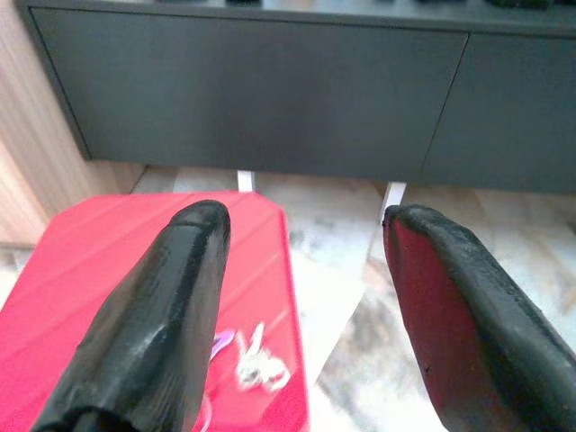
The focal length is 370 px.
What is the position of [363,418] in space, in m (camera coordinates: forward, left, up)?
(0.664, -0.136, -0.384)

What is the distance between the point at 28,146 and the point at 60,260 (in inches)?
18.82

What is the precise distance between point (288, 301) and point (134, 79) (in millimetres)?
598

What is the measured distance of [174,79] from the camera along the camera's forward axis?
27.71 inches

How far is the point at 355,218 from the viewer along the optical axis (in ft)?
3.483

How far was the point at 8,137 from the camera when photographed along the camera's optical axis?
64.9cm

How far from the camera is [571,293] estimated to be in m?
0.887

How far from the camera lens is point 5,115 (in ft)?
2.106

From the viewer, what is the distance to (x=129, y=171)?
1.081 m

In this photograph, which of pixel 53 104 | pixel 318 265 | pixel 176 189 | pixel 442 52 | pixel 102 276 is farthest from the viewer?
pixel 176 189

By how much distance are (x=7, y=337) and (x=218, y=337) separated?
17.1 centimetres

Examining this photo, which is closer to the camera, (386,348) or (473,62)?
(473,62)

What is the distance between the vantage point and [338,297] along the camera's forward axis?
85.8cm

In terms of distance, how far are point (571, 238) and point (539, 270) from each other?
19.5 centimetres

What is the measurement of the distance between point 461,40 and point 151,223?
0.585 metres

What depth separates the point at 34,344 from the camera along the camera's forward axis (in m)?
0.288

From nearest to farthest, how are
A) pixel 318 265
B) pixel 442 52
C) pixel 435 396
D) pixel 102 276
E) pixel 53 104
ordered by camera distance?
pixel 435 396 < pixel 102 276 < pixel 442 52 < pixel 53 104 < pixel 318 265

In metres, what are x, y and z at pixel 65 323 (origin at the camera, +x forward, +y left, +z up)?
(0.301, 0.189, -0.094)

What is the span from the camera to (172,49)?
2.179 ft

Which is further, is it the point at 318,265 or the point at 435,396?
the point at 318,265

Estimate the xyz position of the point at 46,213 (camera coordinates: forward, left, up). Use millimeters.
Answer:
(753, 511, -5)

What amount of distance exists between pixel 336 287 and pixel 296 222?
0.241 metres

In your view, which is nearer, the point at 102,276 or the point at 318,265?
the point at 102,276
